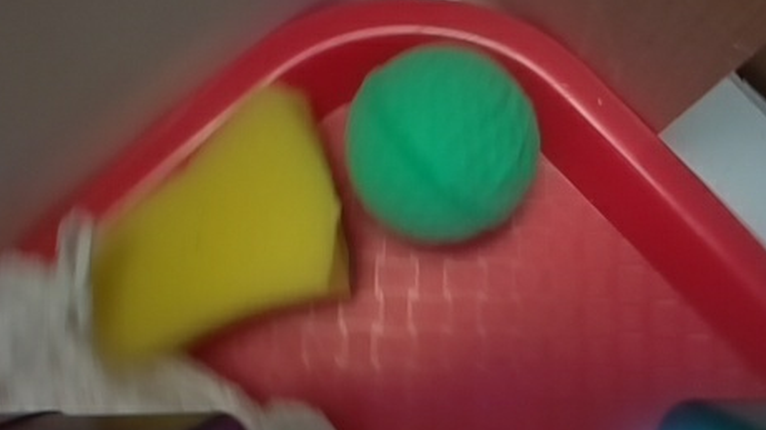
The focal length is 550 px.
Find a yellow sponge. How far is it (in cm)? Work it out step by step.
Pixel: (236, 238)
Opposite edges: (93, 259), (333, 182)
Size in the image = sqrt((333 - 93)**2 + (259 - 182)**2) = 252 px
Real size ~ 5.7 cm
Depth = focal length * real size / size in the image = 550 * 5.7 / 252 = 12.4 cm
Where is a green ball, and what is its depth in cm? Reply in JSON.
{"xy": [442, 141], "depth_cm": 11.1}
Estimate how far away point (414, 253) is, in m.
0.134
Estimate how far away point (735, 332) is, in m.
0.129
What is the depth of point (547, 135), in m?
0.135
